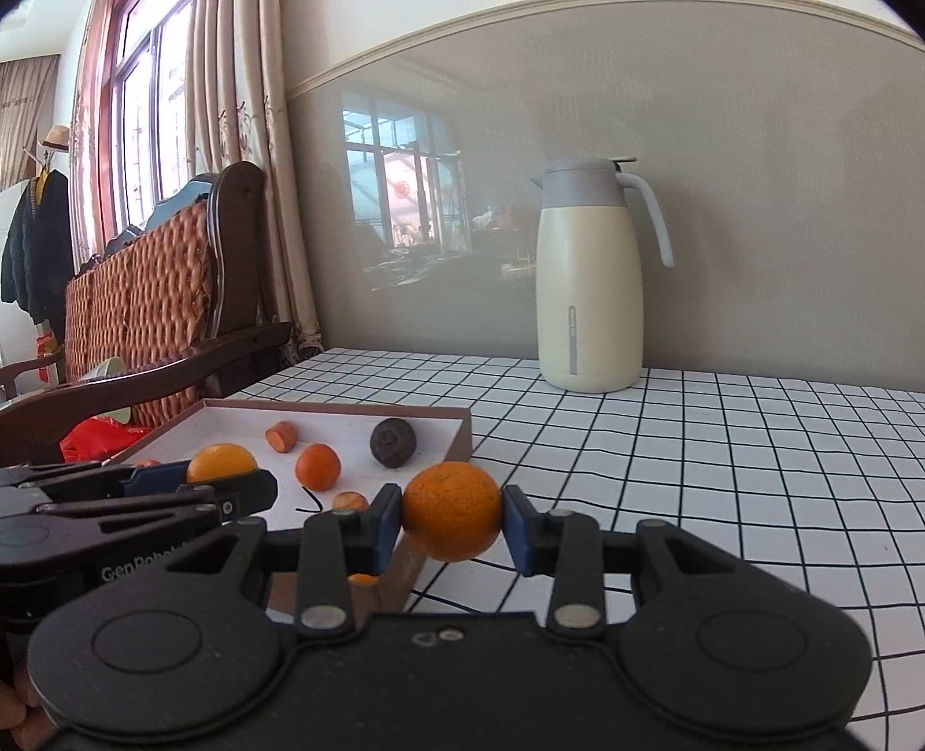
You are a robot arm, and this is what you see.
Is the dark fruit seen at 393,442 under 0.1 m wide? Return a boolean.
True
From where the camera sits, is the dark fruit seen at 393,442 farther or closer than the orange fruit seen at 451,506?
Farther
